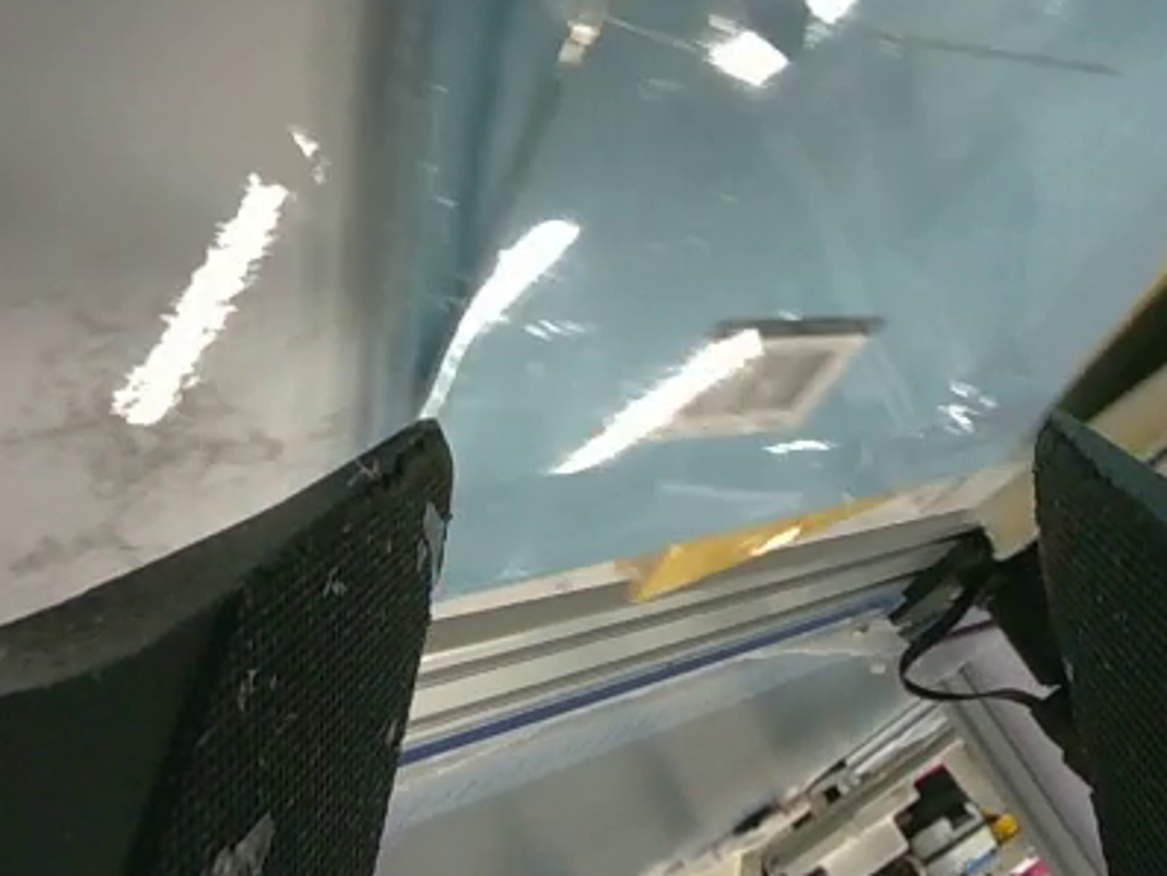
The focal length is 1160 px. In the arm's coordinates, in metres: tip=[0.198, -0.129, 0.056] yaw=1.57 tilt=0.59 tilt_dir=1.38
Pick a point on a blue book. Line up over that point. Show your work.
Blue book: pixel (939, 22)
Spot straight below the gripper: (637, 300)
Error right in the image ≈ 0.041 m
Error up in the image ≈ 0.036 m
Image right, in the arm's axes = (cos(yaw), sin(yaw)) = (cos(1.57), sin(1.57)) = (0.001, 1.000)
Image up, in the arm's axes = (-sin(yaw), cos(yaw)) = (-1.000, 0.001)
Move = error right * image right + error up * image up = 0.041 * (0.001, 1.000) + 0.036 * (-1.000, 0.001) = (-0.036, 0.041) m
Target = tip + move = (0.198, -0.129) + (-0.036, 0.041) = (0.162, -0.088) m
Length of the move = sqrt((-0.036)^2 + 0.041^2) = 0.055 m
Lined up to begin with (within 0.02 m)? 0.055 >= 0.02, so no
